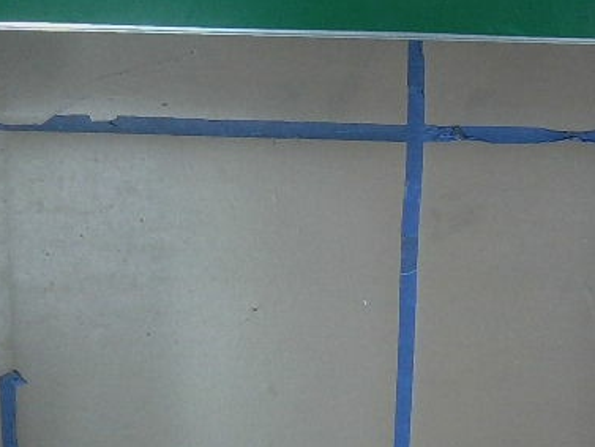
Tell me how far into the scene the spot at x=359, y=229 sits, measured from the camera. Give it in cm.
44.1
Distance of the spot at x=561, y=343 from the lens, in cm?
43.9
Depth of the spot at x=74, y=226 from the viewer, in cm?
45.7
